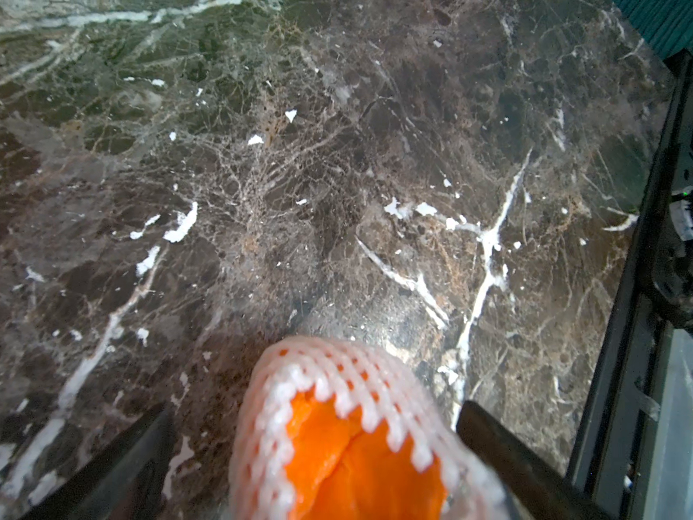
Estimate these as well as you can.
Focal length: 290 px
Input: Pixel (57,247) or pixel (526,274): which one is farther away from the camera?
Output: Pixel (526,274)
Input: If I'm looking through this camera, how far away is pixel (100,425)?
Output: ~0.100m
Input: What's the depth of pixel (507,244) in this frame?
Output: ~0.215m
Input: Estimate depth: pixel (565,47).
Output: ~0.317m
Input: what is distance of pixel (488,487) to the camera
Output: ~0.073m
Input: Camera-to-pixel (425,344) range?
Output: ~0.169m
